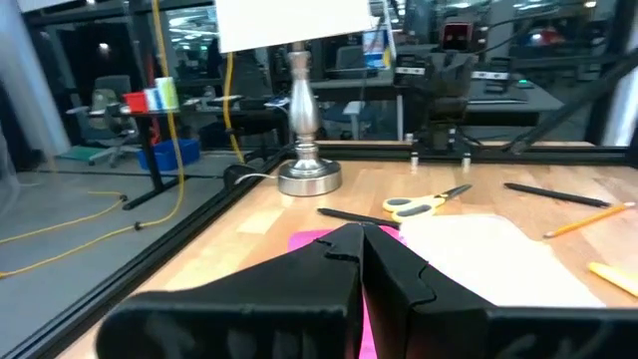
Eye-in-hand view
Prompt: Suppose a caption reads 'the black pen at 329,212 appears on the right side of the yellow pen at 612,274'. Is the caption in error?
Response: yes

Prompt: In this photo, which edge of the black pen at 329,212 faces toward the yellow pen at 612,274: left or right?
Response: right

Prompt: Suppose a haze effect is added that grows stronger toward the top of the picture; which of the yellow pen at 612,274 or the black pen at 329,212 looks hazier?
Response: the black pen

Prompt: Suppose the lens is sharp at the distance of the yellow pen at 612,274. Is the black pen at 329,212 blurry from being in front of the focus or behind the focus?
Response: behind the focus

